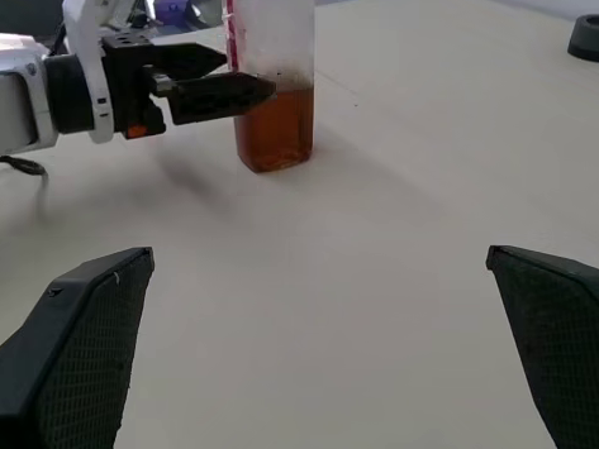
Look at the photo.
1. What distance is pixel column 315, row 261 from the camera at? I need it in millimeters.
289 millimeters
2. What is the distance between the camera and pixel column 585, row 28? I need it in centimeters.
55.7 centimeters
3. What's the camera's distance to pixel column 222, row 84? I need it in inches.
12.1 inches
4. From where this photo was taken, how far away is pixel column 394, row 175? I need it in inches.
14.4 inches
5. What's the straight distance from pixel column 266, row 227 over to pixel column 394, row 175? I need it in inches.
4.3 inches
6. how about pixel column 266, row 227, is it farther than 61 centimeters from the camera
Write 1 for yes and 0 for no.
0
